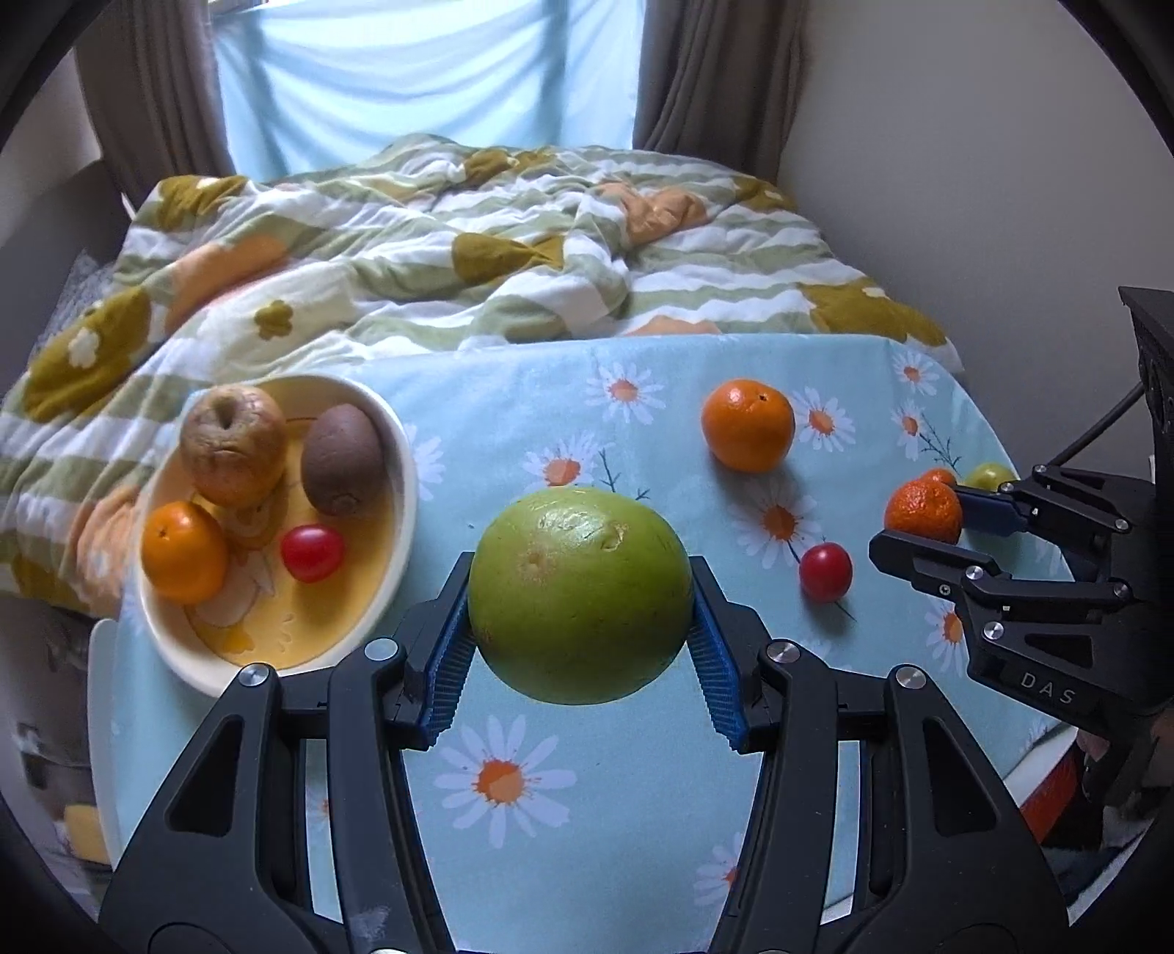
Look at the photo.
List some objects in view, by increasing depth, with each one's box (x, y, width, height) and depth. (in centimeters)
wrinkled apple: [180, 385, 108, 123], 18.3 cm
yellow plate: [135, 374, 283, 322], 18.6 cm
red cherry tomato: [280, 524, 65, 59], 18.8 cm
brown kiwi: [301, 404, 86, 113], 20.5 cm
red cherry tomato: [799, 543, 54, 59], 20.8 cm

